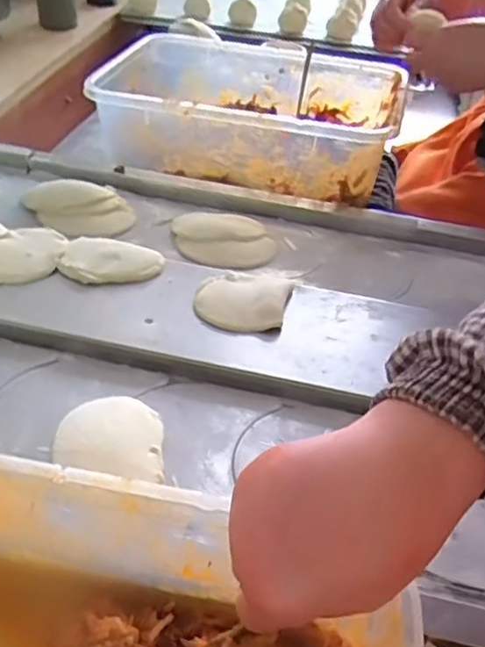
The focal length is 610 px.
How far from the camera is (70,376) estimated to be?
1.683ft

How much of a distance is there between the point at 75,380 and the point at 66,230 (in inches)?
8.94

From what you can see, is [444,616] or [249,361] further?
[249,361]

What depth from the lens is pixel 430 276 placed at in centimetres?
68.7

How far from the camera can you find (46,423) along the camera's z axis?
466mm

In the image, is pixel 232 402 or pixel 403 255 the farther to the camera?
pixel 403 255

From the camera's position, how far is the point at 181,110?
2.444ft

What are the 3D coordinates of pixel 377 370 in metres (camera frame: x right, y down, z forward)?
(0.116, 0.042, 0.527)

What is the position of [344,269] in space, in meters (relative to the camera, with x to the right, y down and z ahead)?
(0.110, -0.056, 0.677)

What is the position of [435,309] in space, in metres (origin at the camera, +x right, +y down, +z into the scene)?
(0.190, -0.011, 0.611)

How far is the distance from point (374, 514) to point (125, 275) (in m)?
0.410

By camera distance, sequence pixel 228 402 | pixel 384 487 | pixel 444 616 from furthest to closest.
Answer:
pixel 228 402 > pixel 444 616 > pixel 384 487

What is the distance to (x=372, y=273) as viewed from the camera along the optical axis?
68.5 centimetres

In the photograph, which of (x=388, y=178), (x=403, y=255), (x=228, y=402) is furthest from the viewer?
(x=388, y=178)

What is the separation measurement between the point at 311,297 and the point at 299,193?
227 millimetres

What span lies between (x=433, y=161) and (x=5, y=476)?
3.071ft

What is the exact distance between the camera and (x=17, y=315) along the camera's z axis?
537mm

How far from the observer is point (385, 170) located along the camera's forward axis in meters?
0.917

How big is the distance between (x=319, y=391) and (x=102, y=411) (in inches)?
7.09

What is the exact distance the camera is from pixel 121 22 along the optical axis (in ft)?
4.278

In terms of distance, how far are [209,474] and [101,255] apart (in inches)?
10.48

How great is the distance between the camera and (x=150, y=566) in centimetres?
34.7

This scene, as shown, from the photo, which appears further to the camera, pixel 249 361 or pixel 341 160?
pixel 341 160
